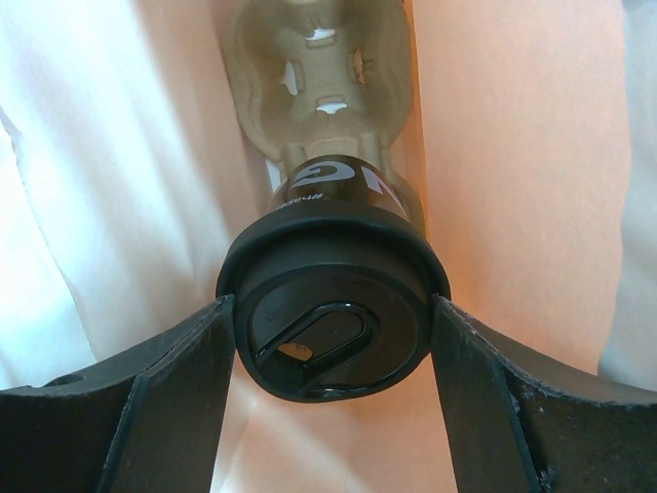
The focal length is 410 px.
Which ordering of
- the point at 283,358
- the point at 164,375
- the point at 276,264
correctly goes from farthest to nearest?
1. the point at 283,358
2. the point at 276,264
3. the point at 164,375

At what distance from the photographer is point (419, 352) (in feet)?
0.485

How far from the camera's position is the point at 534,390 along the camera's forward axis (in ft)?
0.227

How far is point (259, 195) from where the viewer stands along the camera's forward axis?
0.244m

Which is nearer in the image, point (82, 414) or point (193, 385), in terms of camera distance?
point (82, 414)

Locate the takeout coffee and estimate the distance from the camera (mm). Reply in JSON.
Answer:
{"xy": [334, 308], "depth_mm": 136}

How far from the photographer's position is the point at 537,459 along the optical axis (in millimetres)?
69

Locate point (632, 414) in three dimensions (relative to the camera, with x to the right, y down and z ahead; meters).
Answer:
(0.035, 0.019, 0.047)

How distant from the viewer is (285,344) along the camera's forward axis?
151 millimetres

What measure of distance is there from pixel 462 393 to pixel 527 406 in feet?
0.124

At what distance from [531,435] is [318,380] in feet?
0.309

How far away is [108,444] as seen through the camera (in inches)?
2.50

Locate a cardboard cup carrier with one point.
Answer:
(318, 73)

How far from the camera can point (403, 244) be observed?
136 mm

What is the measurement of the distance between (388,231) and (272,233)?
0.125 feet

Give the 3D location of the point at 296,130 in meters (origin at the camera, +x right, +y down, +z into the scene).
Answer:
(-0.024, -0.074, 0.244)

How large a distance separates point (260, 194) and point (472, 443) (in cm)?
18.5

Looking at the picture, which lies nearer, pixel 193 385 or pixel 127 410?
pixel 127 410

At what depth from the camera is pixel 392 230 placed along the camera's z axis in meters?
0.133
